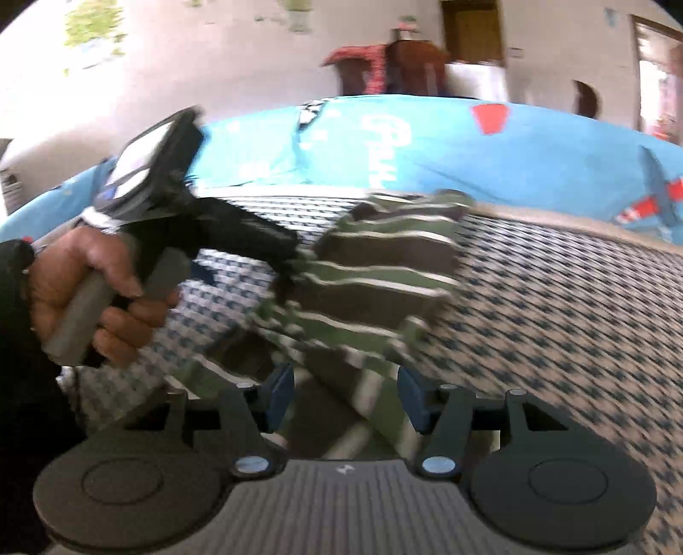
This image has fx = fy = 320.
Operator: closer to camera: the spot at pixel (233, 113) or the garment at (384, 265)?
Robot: The garment at (384, 265)
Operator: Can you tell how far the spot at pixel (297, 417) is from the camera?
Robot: 19.5 cm
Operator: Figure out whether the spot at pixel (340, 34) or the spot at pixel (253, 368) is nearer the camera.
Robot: The spot at pixel (253, 368)
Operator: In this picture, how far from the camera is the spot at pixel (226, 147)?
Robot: 62.9 cm
